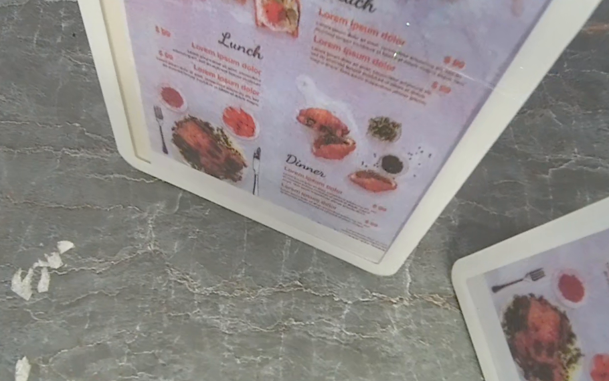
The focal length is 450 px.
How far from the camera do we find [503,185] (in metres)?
0.276

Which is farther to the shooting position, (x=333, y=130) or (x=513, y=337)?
(x=513, y=337)

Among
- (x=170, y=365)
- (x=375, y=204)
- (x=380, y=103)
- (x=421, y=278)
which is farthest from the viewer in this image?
(x=421, y=278)

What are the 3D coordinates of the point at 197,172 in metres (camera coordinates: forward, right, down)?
(0.241, -0.058, -0.008)

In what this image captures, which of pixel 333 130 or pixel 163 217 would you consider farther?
pixel 163 217

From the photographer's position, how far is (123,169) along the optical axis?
26.3 cm

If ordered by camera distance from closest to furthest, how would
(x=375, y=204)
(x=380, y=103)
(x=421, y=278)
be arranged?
1. (x=380, y=103)
2. (x=375, y=204)
3. (x=421, y=278)

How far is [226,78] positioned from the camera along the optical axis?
186 mm

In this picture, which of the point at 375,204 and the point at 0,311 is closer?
the point at 375,204

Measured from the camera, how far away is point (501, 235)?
0.266m

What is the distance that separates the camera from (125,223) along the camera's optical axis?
252 millimetres

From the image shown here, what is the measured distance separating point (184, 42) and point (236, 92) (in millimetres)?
27

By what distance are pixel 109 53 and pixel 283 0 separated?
9.1 centimetres

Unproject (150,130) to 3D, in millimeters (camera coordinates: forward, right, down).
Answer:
(228, -78, -28)

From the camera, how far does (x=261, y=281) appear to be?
9.73 inches

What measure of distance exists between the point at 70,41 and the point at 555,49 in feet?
0.893

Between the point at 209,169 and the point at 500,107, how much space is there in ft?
0.465

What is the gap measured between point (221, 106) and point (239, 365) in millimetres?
125

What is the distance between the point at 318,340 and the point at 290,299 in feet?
0.084

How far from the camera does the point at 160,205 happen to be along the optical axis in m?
0.257

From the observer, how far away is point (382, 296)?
24.9 centimetres

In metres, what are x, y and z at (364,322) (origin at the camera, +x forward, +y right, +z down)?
(0.244, 0.032, 0.068)

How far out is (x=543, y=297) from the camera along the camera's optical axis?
20.1cm
